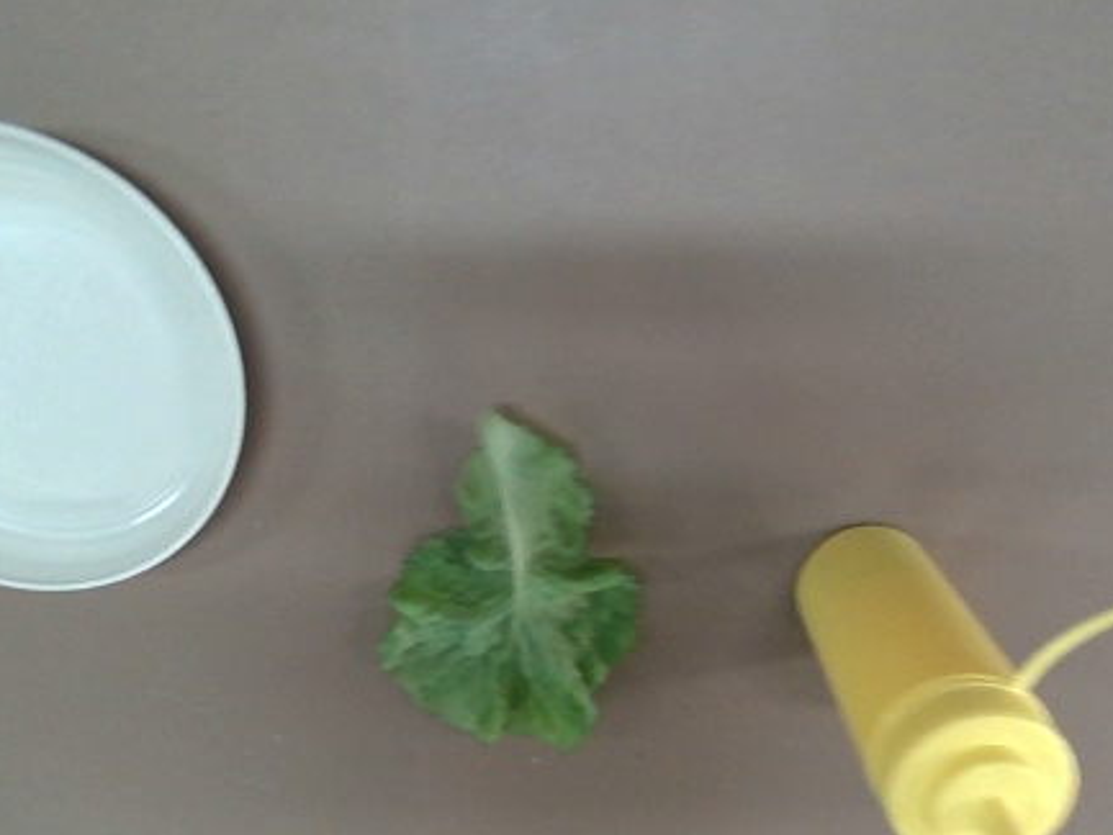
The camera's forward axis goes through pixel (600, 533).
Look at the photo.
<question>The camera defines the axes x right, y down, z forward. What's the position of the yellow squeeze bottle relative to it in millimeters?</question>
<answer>(118, 76, 314)</answer>
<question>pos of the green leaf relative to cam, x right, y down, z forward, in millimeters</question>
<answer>(-42, 45, 465)</answer>
